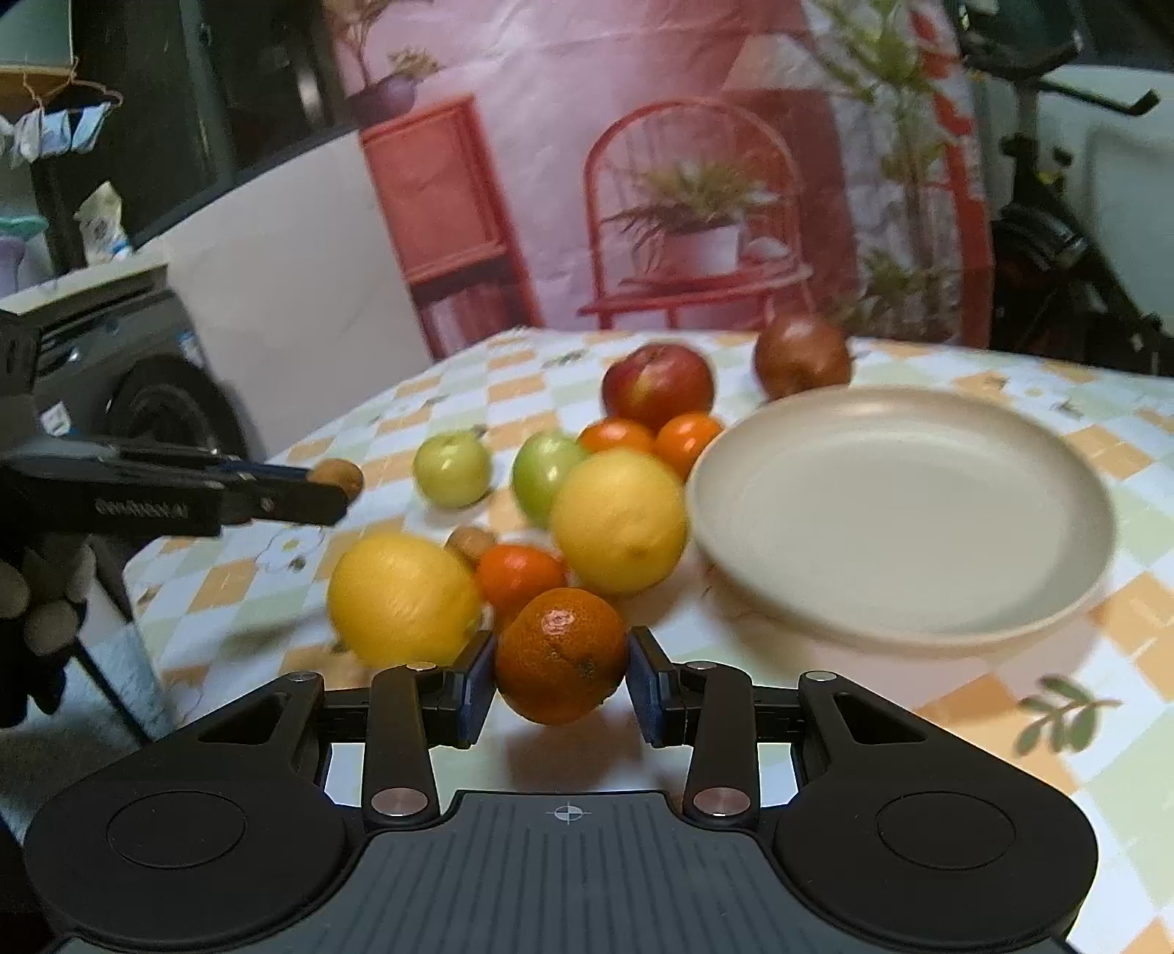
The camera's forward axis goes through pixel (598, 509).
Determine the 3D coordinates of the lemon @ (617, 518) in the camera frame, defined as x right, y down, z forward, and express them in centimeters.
(1.9, 0.2, 19.4)

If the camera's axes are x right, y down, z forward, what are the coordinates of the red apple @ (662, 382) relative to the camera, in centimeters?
(5.4, -7.1, 28.9)

